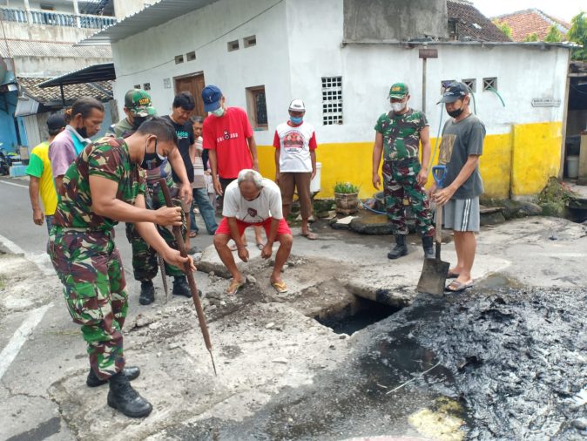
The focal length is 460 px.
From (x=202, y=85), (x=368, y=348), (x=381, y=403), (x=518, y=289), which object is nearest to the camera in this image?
(x=381, y=403)

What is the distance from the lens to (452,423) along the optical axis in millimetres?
2576

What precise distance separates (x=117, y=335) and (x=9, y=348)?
5.06ft

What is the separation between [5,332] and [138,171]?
2236 mm

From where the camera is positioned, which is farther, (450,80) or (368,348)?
(450,80)

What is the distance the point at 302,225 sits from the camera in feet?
21.6

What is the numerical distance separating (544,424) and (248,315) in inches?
90.5

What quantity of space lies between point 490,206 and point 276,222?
17.0 ft

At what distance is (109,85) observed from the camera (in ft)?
61.4

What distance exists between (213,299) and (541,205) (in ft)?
22.1

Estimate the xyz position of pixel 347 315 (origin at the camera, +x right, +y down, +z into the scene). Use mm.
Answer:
(514, 906, 4457)

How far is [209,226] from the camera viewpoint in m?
6.55

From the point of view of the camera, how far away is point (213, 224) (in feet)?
21.4

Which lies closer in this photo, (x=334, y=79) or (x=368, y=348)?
(x=368, y=348)

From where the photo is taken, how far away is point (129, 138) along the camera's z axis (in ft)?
8.81

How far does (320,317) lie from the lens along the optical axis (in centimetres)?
422

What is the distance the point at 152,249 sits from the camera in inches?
165

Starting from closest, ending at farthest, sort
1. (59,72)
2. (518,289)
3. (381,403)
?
(381,403), (518,289), (59,72)

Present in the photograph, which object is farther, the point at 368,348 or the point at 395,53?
the point at 395,53

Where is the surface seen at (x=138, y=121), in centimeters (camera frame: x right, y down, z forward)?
(-138, -88, 412)

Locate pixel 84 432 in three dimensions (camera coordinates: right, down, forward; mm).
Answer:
(-1166, 1181, 2588)

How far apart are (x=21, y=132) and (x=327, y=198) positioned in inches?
738

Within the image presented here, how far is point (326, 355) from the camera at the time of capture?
10.9ft
